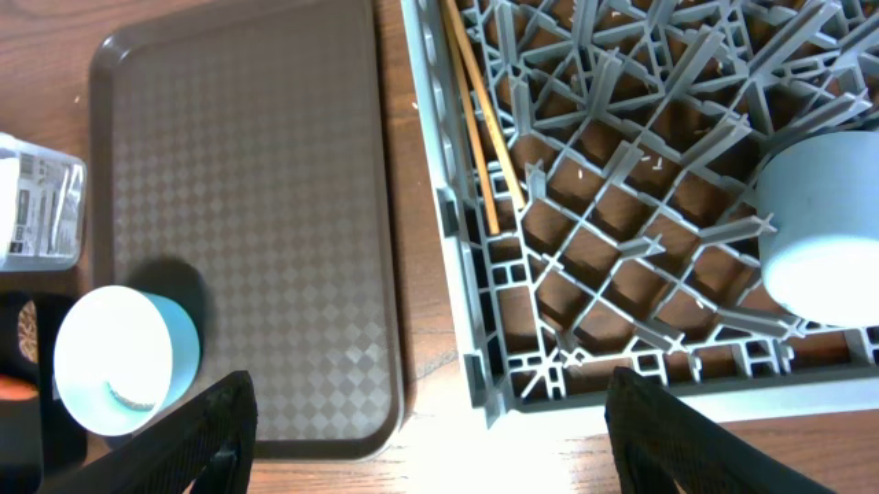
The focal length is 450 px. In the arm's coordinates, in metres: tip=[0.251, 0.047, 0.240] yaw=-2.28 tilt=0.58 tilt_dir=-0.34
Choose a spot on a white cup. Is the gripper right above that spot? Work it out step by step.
White cup: at (127, 345)
Where the gripper would land: (513, 326)
Offset right in the picture ≈ -0.342 m
Offset up in the picture ≈ -0.024 m
Picture right, in the arm's axes = (cos(yaw), sin(yaw)) = (cos(-2.28), sin(-2.28)) = (-0.651, -0.759)
Picture up, in the arm's axes = (-sin(yaw), cos(yaw)) = (0.759, -0.651)
Move = offset right · picture right + offset up · picture up = -0.342 · (-0.651, -0.759) + (-0.024) · (0.759, -0.651) = (0.204, 0.275) m
Target = tip + move = (0.251, 0.047) + (0.204, 0.275) = (0.455, 0.322) m
Distance to move = √(0.204² + 0.275²) = 0.342 m
Lined up (within 0.02 m)? 0.342 ≥ 0.02, so no
